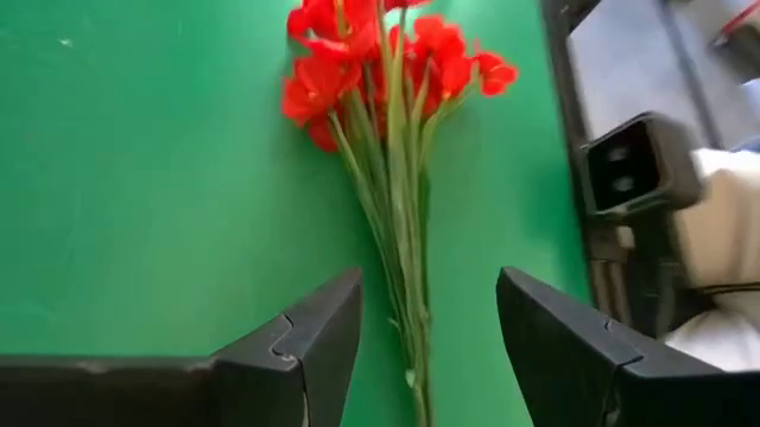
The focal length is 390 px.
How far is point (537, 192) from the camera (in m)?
0.208
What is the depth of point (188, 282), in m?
0.144
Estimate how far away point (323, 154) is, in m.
0.178
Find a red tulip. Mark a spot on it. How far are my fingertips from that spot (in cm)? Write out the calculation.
Where the fingertips would meet: pixel (418, 286), depth: about 11.0 cm
Red tulip: pixel (323, 81), depth: about 16.5 cm
Forward = object depth - fingertip depth = 16.5 - 11.0 = 5.5 cm
Right of the fingertips: about -3.6 cm
Down from the fingertips: about -7.8 cm
Straight-line distance = sqrt(forward^2 + right^2 + down^2) = sqrt(5.5^2 + (-3.6)^2 + (-7.8)^2) = 10.2 cm
